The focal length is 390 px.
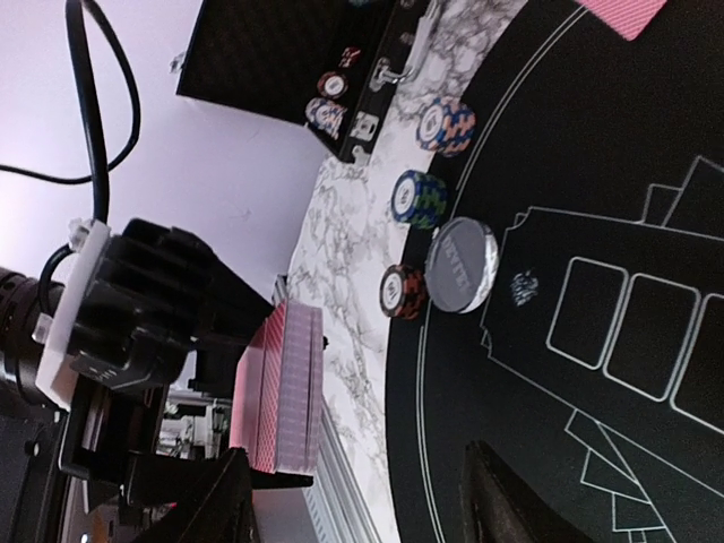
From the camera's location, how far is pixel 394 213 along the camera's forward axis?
287 millimetres

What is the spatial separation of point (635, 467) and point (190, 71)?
63.5cm

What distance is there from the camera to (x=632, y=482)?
0.372ft

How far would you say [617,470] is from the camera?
122 mm

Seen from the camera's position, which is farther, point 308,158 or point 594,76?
point 308,158

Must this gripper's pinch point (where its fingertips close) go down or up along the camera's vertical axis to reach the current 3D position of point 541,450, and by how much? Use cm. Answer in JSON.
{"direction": "down", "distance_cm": 3.7}

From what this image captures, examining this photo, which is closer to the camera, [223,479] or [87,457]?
[223,479]

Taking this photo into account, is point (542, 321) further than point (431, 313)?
No

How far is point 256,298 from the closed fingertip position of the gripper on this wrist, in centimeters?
9.6

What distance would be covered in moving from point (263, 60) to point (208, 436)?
48.87 inches

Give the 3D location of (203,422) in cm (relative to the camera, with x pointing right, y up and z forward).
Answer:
(-54.7, -56.1, 128.3)

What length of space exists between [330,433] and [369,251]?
0.646 feet

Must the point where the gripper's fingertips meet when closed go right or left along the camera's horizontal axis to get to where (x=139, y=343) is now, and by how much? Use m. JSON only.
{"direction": "left", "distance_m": 0.042}

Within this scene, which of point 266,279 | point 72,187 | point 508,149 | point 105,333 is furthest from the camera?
point 266,279

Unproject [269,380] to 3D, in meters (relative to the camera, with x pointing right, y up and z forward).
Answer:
(-0.030, -0.040, 0.136)

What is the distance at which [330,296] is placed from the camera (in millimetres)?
452

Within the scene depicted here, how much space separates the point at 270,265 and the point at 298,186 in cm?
15.6

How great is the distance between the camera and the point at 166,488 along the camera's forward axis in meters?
0.11

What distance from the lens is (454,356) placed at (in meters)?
0.24

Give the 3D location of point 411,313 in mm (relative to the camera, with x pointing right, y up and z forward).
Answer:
(42, -32, 279)

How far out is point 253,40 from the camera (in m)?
0.49

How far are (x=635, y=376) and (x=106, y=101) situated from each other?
690 millimetres

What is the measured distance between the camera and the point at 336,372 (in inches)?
15.91

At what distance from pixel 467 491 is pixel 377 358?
24.4 centimetres

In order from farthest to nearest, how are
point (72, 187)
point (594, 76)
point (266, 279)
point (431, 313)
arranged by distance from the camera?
1. point (266, 279)
2. point (72, 187)
3. point (431, 313)
4. point (594, 76)

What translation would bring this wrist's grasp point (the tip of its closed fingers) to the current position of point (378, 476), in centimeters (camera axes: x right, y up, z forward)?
(2.0, -12.1, 20.0)

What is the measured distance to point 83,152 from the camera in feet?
1.68
